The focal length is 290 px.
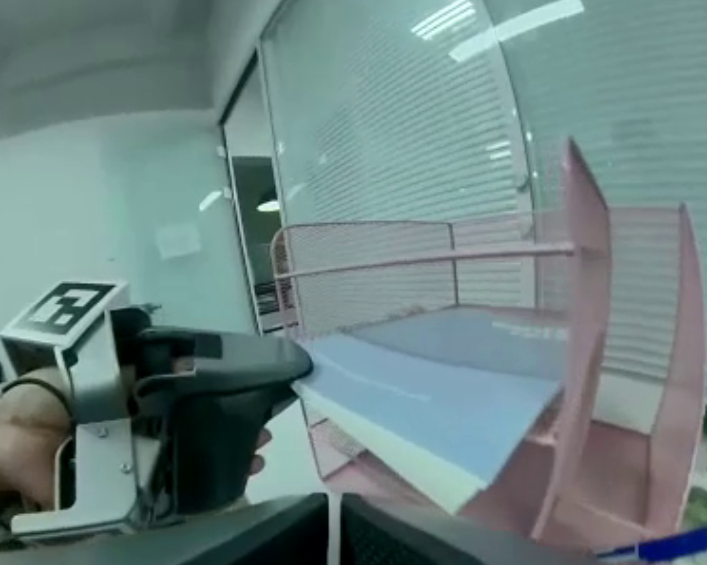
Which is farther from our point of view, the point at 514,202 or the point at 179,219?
the point at 179,219

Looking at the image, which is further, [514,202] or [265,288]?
[265,288]

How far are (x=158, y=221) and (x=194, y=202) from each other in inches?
11.67

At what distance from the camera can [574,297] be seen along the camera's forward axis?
89 millimetres

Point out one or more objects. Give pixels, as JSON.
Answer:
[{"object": "notebook", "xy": [445, 377]}]

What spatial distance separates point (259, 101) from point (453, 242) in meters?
1.892

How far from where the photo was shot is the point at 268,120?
140.0cm

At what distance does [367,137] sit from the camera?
0.934m

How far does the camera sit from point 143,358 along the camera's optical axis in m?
0.135

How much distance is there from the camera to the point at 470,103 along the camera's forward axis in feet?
2.109

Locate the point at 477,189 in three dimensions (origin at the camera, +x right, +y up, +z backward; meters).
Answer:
(0.291, 0.229, -0.669)

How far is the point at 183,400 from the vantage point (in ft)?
0.406

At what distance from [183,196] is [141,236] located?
1.362ft

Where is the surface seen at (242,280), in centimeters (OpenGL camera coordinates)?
(-85.1, 3.7, -214.7)

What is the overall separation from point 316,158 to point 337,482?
1.162m

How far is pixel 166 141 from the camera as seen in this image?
1.892m

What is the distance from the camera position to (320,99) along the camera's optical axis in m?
1.097

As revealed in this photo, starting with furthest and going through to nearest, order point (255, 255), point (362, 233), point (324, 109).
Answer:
point (255, 255)
point (324, 109)
point (362, 233)
